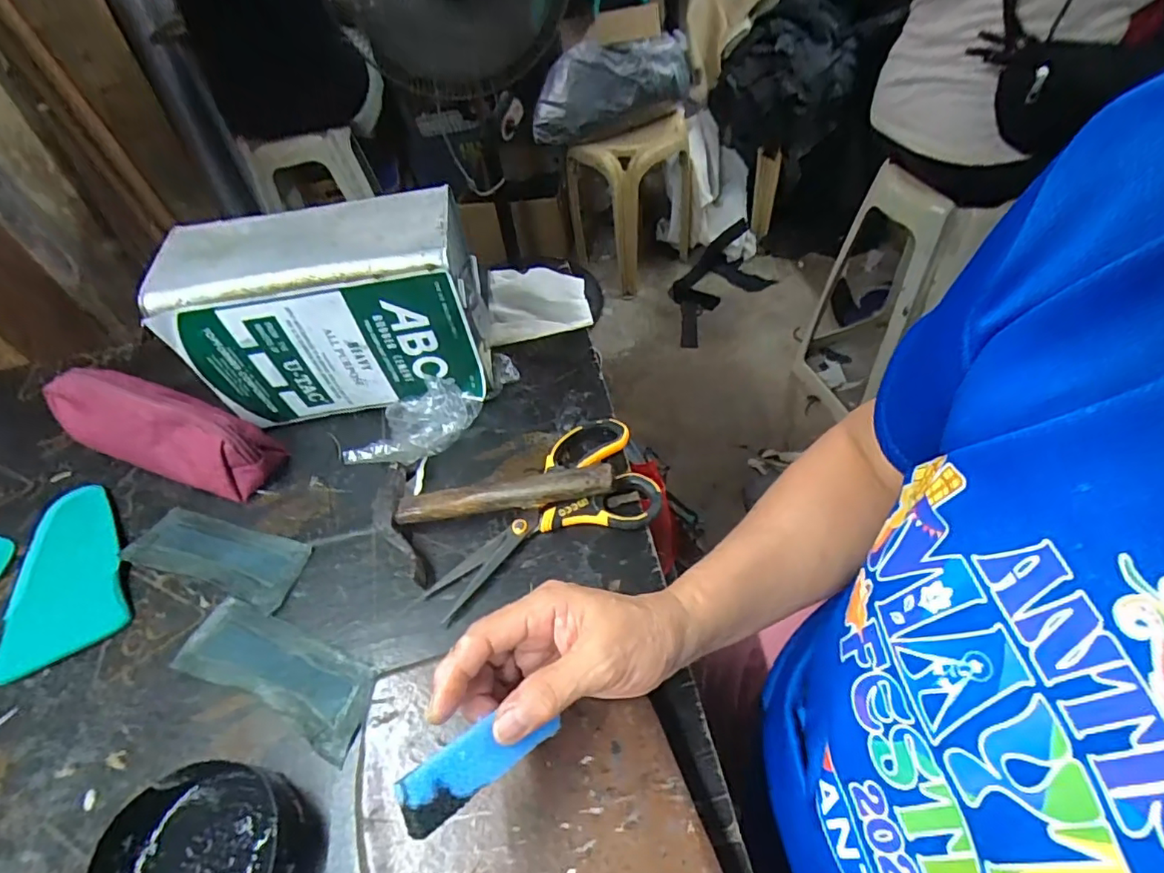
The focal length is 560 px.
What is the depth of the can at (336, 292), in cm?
49.6
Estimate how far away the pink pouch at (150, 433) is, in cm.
49.8
